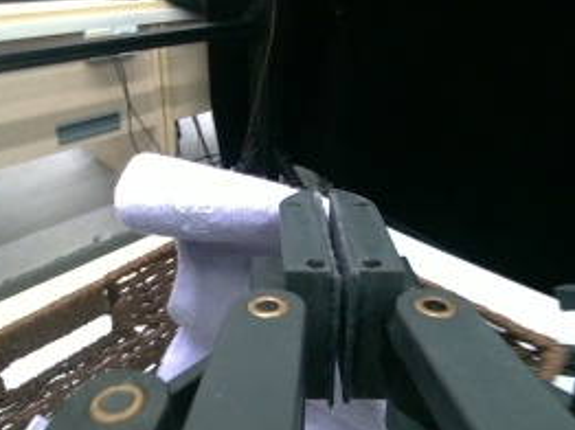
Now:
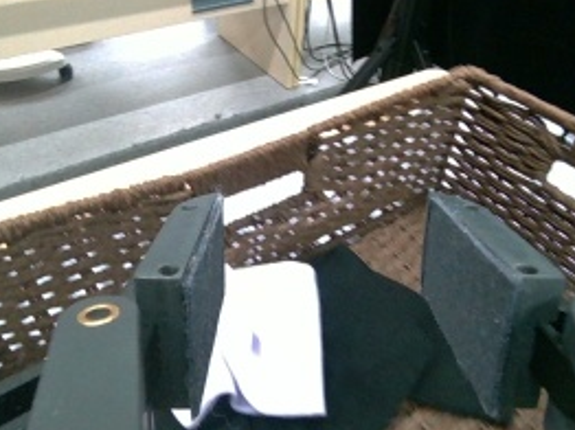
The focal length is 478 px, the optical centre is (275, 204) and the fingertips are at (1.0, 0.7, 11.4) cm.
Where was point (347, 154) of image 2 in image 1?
[152, 291]
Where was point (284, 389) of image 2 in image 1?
out of view
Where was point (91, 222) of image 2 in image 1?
out of view
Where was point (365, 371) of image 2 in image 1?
out of view
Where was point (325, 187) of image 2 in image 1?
[136, 323]
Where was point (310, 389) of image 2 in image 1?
out of view
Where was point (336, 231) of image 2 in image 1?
[161, 358]
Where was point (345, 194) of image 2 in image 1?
[158, 325]
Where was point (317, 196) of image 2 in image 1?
[128, 333]
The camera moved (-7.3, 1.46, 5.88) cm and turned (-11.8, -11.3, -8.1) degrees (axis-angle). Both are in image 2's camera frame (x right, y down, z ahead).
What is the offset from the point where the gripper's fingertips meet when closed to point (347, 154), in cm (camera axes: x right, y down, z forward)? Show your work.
Same point in image 1: (152, 291)
Lens distortion: small
Without the rotation = (152, 291) rotated by (11.8, 11.3, 8.1) degrees = (246, 180)
Shift in x = 246 − 347 = -101 px
Pixels from centre = 246 − 275 = -29 px
Depth = (focal length × move right − pixels from centre × move ahead) / shift = (478 × (-7.3) − (-29) × 5.88) / (-101) = (-3489.4 − (-170.52)) / (-101) = -3318.88 / (-101) = 32.9 cm
Right of the camera = (x − centre x) × depth / focal length = (347 − 275) × 32.9 / 478 = 5.0 cm
Down from the camera = (y − centre y) × depth / focal length = (154 − 204) × 32.9 / 478 = -3.4 cm
Offset = (right, down, depth) − fingertips = (5.0, -3.4, 32.9) − (1.0, 0.7, 11.4) = (4.0, -4.1, 21.5) cm
Is that point where the fingertips would close? no
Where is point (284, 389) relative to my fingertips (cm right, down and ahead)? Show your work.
Same point in image 1: out of view, so can't triangulate
Depth by eye ≈ 25.2 cm
Right of the camera = (x − centre x) × depth / focal length = (284 − 275) × 25.2 / 478 = 0.5 cm
Down from the camera = (y − centre y) × depth / focal length = (389 − 204) × 25.2 / 478 = 9.8 cm
Offset = (right, down, depth) − fingertips = (0.5, 9.8, 25.2) − (1.0, 0.7, 11.4) = (-0.5, 9.1, 13.8) cm
Is that point where the fingertips would close? no
